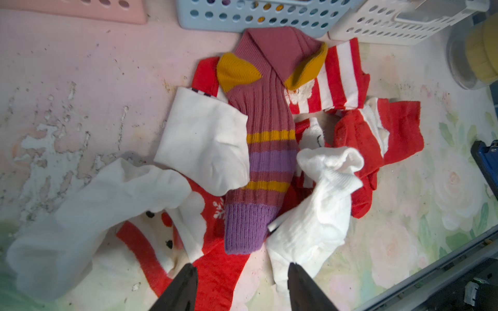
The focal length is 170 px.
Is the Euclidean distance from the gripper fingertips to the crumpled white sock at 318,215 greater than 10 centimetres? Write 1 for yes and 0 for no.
0

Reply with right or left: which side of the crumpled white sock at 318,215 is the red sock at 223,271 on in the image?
Left.

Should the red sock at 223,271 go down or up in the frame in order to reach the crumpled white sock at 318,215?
Up.

